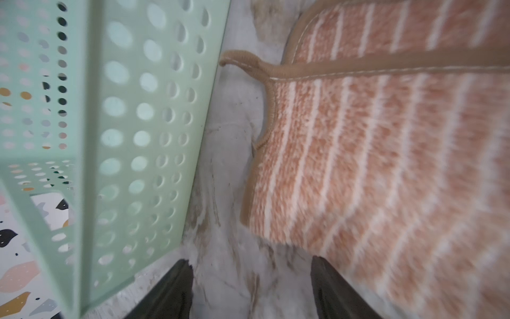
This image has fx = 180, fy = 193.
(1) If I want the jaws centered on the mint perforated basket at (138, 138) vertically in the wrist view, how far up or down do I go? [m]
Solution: up: 0.057 m
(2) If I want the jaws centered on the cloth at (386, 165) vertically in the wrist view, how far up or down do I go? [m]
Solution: up: 0.047 m
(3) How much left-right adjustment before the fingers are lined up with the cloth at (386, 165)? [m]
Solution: right: 0.066 m
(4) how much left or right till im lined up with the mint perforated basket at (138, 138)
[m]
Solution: left: 0.060 m
